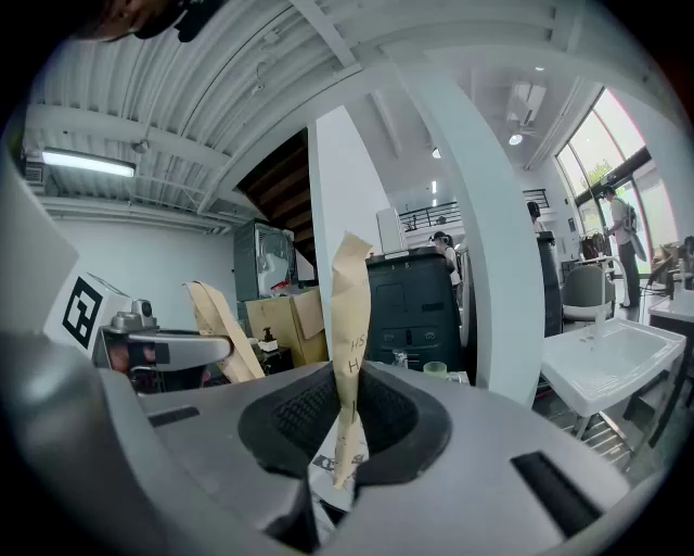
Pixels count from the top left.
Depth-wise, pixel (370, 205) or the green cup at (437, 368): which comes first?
The green cup at (437, 368).
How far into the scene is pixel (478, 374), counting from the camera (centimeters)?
59.5 cm.
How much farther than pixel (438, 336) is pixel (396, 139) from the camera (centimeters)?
287.9 cm.
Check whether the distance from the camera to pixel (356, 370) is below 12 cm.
Yes.
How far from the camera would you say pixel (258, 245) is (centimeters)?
151.9 cm.
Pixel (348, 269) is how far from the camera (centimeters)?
7.7 cm.
